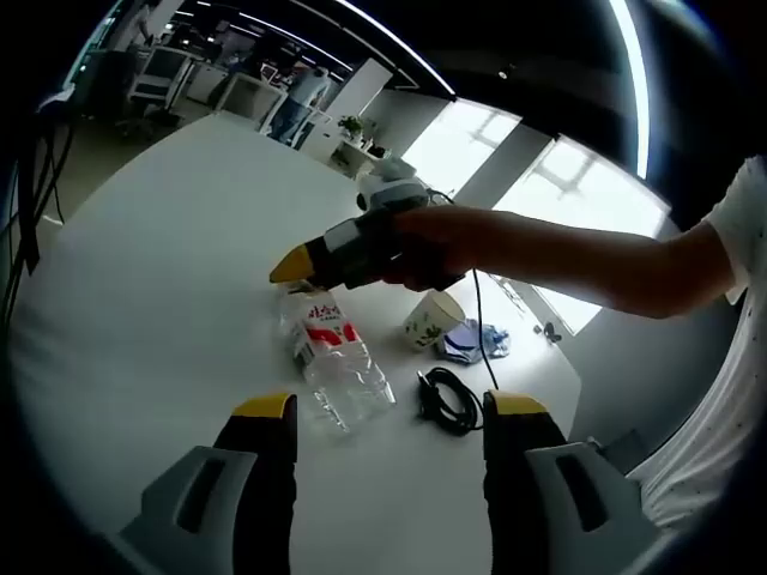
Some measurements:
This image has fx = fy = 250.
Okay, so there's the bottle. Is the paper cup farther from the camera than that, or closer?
farther
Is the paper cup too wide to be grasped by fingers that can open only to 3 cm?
yes
